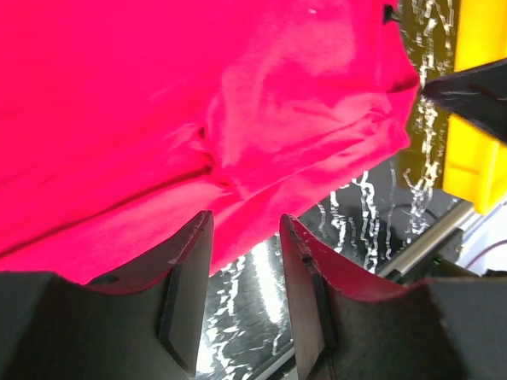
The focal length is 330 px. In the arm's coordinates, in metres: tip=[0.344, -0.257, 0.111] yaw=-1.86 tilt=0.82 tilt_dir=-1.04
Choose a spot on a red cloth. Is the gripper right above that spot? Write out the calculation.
Red cloth: at (189, 81)
Going straight down, the gripper lands at: (166, 173)
Gap right in the image ≈ 0.017 m
Gap up in the image ≈ 0.058 m
Image right, in the arm's axes = (cos(yaw), sin(yaw)) = (cos(-1.86), sin(-1.86)) = (-0.285, -0.958)
Image up, in the arm's axes = (-sin(yaw), cos(yaw)) = (0.958, -0.285)
Move = gap right · image right + gap up · image up = 0.017 · (-0.285, -0.958) + 0.058 · (0.958, -0.285) = (0.051, -0.033) m
Goal = tip + move = (0.344, -0.257) + (0.051, -0.033) = (0.395, -0.290) m
Length of the move = √(0.051² + (-0.033)²) = 0.061 m
Lined up (within 0.02 m)? 0.061 ≥ 0.02, so no
